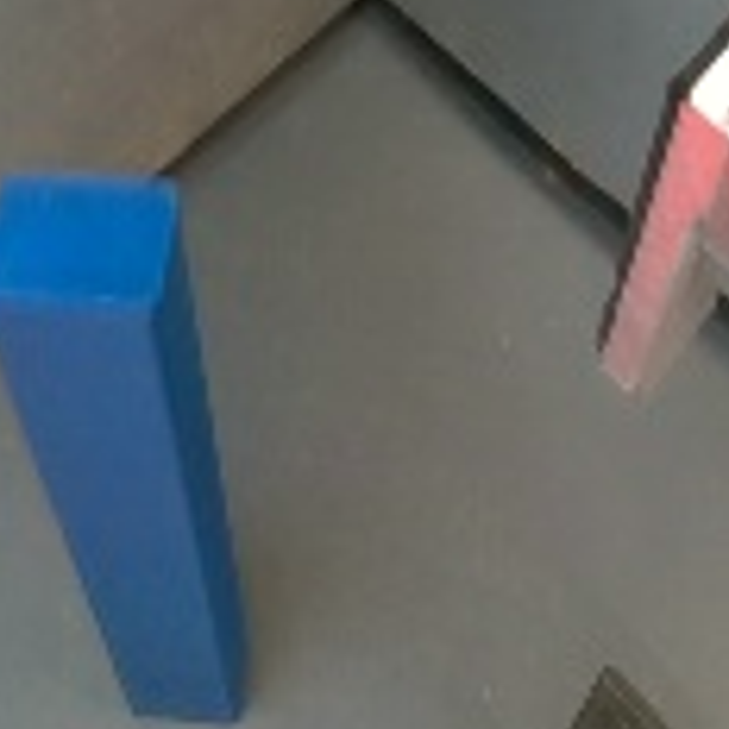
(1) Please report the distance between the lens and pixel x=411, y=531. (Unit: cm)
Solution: ~31.2 cm
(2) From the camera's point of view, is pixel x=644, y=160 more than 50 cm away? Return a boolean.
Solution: false
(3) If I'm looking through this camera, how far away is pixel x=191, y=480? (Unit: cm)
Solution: ~20.2 cm
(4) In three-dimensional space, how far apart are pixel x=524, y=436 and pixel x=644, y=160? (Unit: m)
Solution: ~0.091 m
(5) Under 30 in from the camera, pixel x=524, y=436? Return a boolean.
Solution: true
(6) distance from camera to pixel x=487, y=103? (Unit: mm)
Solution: ~390 mm
